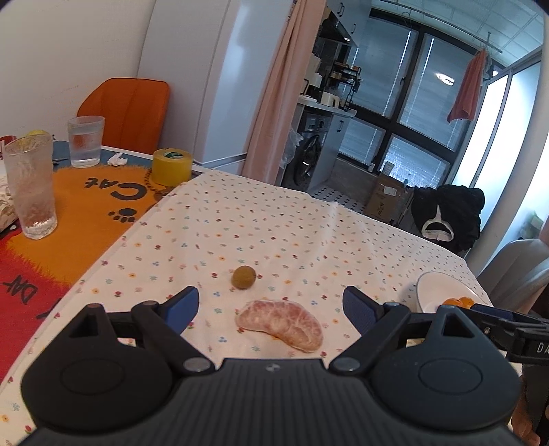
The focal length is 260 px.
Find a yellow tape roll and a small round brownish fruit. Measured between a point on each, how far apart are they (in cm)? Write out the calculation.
Yellow tape roll: pixel (172, 164), depth ≈ 41.9 cm
Small round brownish fruit: pixel (244, 274), depth ≈ 27.5 cm
Difference in the image plane ≈ 22.0 cm
Depth difference = 41.9 - 27.5 = 14.4 cm
Total distance = sqrt(difference in the image plane^2 + depth difference^2) = sqrt(22.0^2 + 14.4^2) = 26.3 cm
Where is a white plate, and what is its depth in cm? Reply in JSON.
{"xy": [435, 287], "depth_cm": 34.6}
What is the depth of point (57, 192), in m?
0.321
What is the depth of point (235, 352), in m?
0.212
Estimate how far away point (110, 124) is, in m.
0.855
